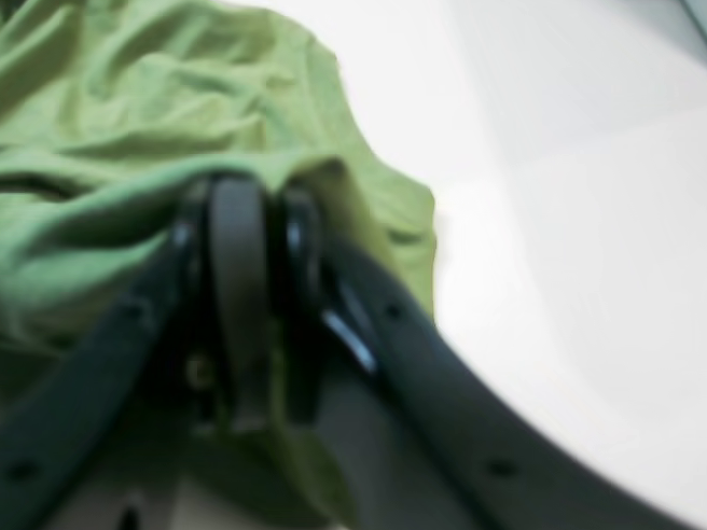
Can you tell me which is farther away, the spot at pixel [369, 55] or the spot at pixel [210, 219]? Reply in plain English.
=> The spot at pixel [369, 55] is the farther one.
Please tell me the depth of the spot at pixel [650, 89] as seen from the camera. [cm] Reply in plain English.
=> About 40.6 centimeters.
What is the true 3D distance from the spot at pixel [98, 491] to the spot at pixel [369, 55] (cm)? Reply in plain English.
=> That's roughly 36.1 centimeters.
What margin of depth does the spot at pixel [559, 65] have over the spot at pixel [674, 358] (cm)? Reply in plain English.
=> My estimate is 10.7 centimeters.
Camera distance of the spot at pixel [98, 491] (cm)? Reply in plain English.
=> That's 5.9 centimeters.
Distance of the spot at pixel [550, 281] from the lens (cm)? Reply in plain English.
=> 31.1 centimeters from the camera.
